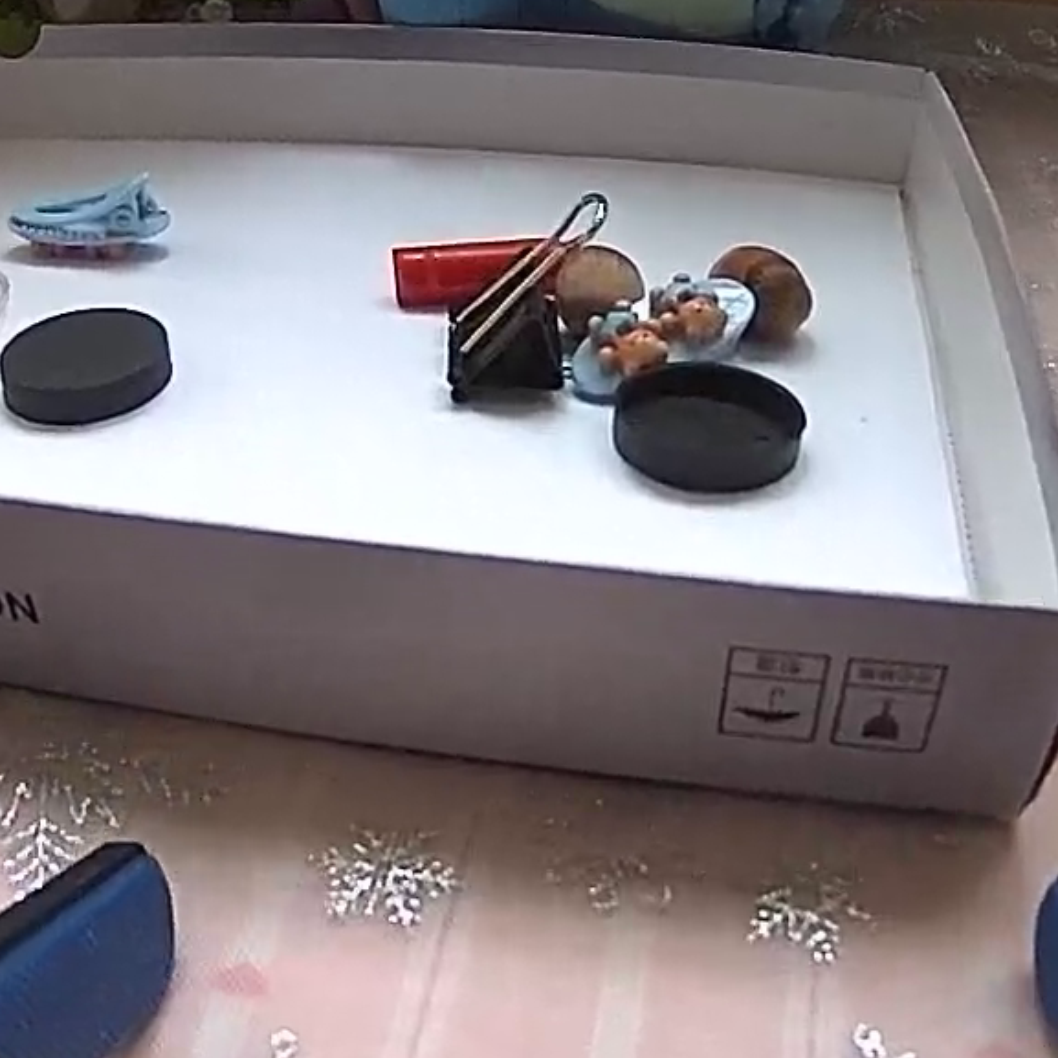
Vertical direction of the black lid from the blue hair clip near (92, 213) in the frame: down
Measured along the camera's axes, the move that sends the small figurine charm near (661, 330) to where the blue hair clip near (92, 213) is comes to 12.4 cm left, 3.4 cm up and 3.2 cm forward.
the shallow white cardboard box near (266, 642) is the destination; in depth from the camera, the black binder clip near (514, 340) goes closer
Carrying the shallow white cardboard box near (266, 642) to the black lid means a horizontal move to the right in the frame.
